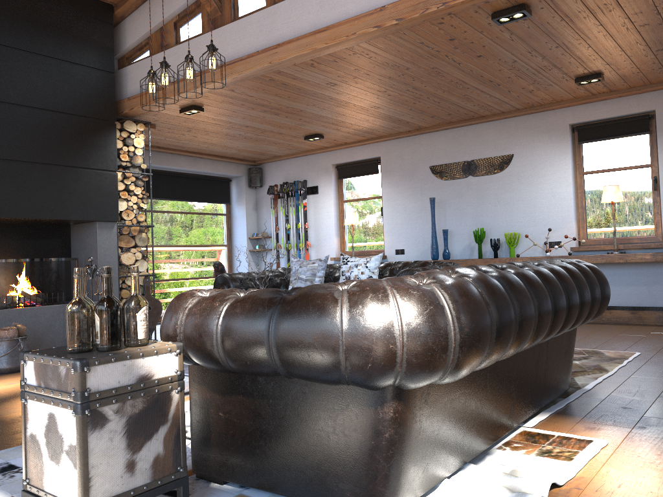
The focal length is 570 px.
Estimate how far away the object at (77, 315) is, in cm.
196.2
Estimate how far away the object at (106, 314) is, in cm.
197.4
